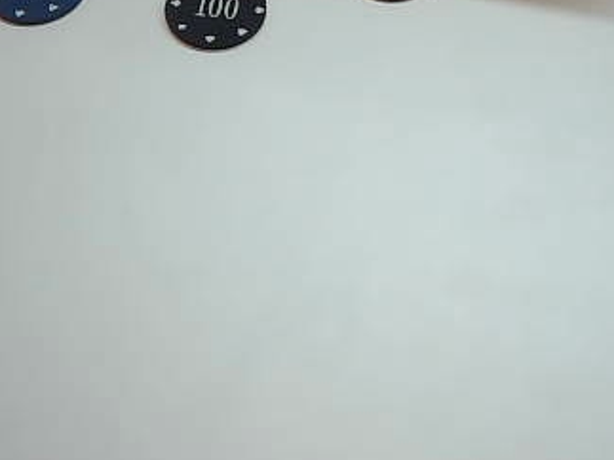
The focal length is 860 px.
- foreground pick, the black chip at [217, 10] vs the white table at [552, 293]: the white table
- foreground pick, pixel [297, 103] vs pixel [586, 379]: pixel [586, 379]
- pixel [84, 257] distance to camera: 0.285 m
